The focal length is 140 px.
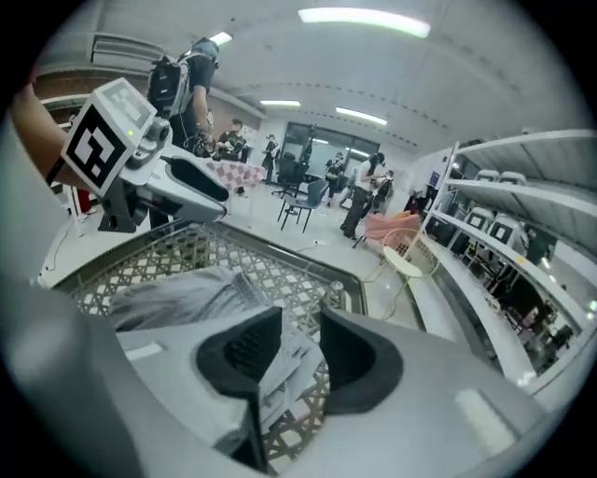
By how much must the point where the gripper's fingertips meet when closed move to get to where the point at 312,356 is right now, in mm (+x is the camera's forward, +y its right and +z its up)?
(79, 24, -137)

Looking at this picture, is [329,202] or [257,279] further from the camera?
[329,202]

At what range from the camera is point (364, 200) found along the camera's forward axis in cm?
226.3

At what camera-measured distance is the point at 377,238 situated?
6.558 feet

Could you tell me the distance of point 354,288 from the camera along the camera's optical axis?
0.359 metres

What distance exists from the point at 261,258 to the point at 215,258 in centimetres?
12.4

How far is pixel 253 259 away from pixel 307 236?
178.0 cm

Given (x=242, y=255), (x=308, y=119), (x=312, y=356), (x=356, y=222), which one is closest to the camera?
(x=312, y=356)

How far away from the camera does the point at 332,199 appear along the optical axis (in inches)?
173.52

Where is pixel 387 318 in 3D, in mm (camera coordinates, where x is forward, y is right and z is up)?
(1097, 816, -768)

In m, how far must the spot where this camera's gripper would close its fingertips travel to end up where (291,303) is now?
0.198

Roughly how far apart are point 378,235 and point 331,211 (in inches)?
78.73

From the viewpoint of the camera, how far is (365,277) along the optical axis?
1598 mm

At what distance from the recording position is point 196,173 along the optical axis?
0.156m

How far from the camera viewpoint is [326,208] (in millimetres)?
3911

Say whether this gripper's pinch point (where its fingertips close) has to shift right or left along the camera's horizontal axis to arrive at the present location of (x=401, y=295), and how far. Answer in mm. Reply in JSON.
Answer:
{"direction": "right", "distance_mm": 1222}

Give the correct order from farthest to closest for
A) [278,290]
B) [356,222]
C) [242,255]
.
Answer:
[356,222] > [242,255] > [278,290]

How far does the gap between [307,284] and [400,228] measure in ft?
6.368

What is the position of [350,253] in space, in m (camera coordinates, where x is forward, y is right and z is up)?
(2.046, 0.738, -0.237)

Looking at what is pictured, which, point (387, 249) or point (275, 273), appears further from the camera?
point (387, 249)

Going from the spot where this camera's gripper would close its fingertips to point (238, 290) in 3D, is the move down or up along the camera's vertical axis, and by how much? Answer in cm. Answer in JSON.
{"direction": "down", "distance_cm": 5.2}

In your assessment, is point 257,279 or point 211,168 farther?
point 211,168

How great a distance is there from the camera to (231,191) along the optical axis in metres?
1.310

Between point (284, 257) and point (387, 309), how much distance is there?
4.562ft

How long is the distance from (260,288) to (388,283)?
183.8cm

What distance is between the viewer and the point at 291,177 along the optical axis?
3746 millimetres

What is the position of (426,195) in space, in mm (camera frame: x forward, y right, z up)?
(3579, 4099, 1384)
